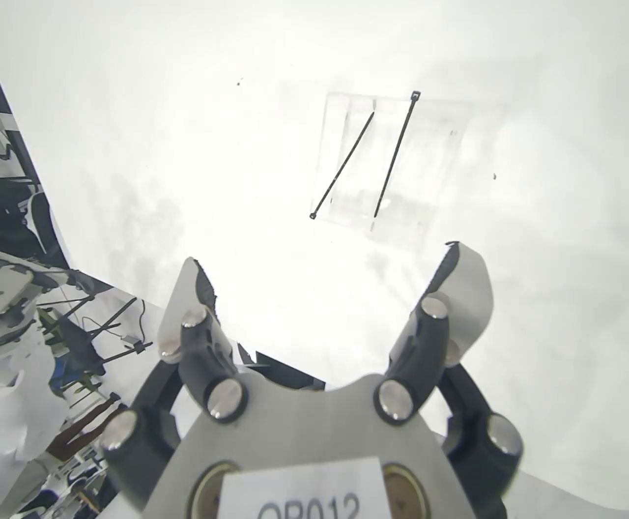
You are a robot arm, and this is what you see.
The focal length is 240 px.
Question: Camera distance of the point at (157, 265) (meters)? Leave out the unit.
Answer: 0.390

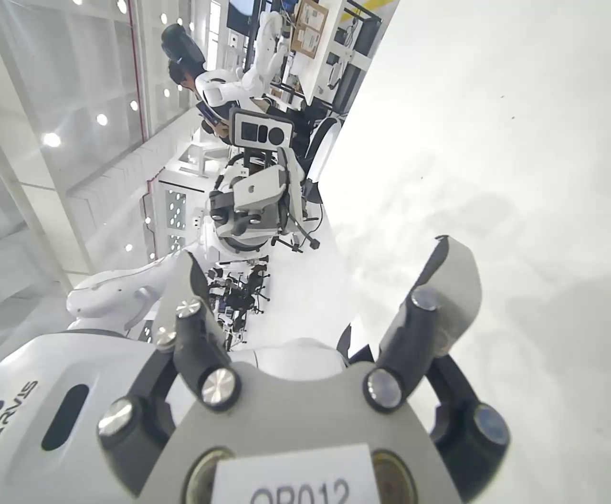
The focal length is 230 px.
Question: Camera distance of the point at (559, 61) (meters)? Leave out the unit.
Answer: 0.158

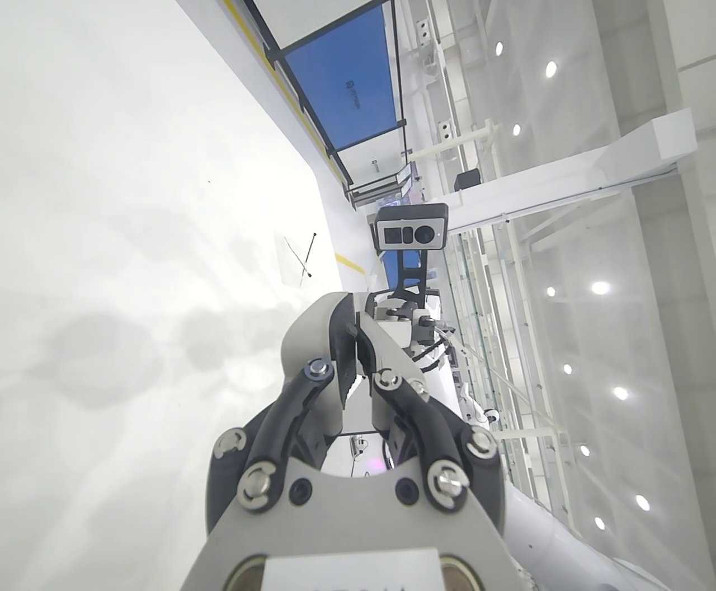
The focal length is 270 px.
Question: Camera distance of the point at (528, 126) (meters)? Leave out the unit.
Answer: 3.116

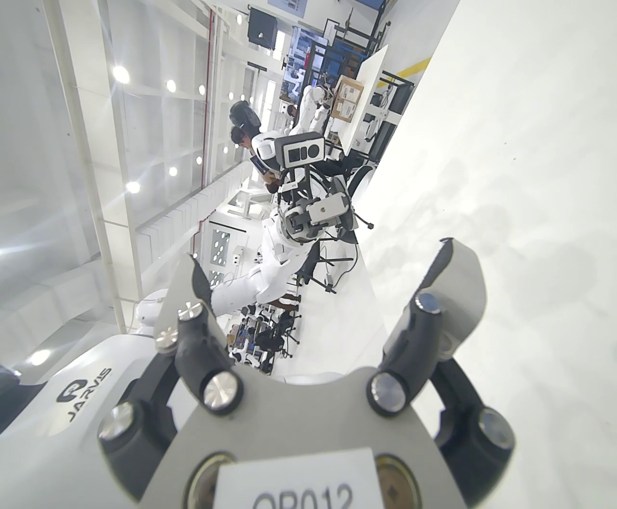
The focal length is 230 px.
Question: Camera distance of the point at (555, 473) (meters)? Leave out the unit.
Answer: 0.133

